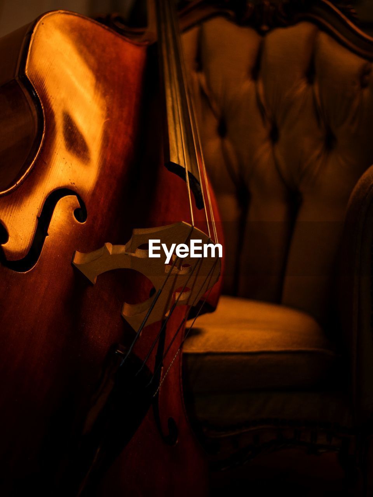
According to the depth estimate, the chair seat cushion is 108 centimeters from the camera.
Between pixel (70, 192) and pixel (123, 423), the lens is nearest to pixel (123, 423).
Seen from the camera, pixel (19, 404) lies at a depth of 62 centimeters.
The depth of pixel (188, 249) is 72 centimeters.
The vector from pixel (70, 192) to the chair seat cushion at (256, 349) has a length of 53 centimeters.
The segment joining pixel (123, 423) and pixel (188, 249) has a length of 25 centimeters.
